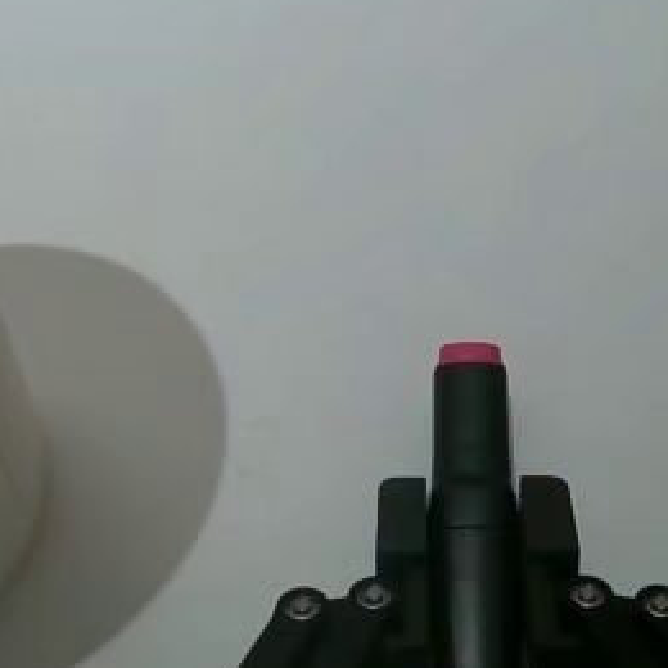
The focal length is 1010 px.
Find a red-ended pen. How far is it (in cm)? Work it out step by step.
Pixel: (474, 504)
Endpoints: (429, 529), (516, 526)
Size in the image = sqrt((516 - 429)**2 + (529 - 526)**2) = 87 px
Real size ~ 1.4 cm
Distance = focal length * real size / size in the image = 1010 * 1.4 / 87 = 16.3 cm
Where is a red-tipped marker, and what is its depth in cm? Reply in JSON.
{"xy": [463, 350], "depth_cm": 18.6}
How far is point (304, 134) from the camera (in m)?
0.242
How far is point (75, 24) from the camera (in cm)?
26.1
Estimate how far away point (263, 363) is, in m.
0.207
